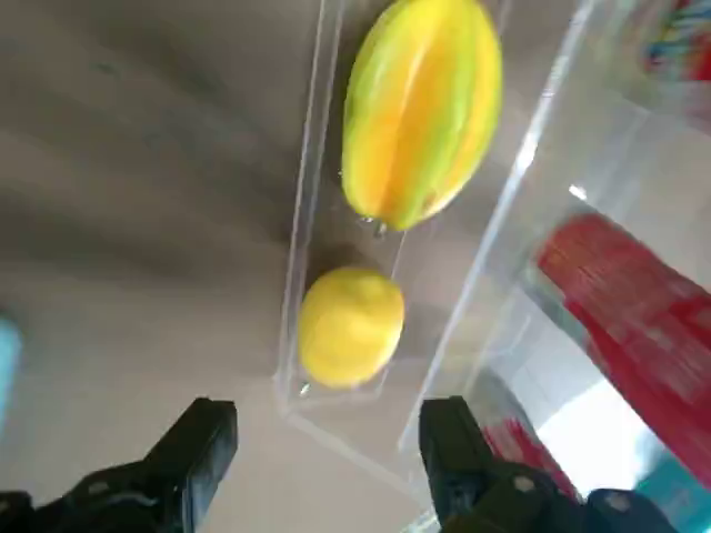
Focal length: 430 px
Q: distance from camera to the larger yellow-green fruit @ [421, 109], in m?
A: 0.174
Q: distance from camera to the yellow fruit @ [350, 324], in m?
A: 0.247
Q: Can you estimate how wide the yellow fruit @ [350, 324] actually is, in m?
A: 0.065
